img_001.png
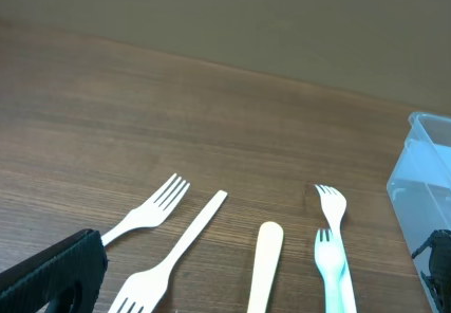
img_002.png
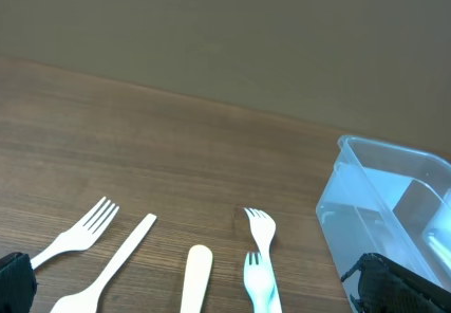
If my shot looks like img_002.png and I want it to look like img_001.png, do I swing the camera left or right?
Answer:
left
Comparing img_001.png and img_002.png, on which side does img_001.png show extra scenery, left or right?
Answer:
left
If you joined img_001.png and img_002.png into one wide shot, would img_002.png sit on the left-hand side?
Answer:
no
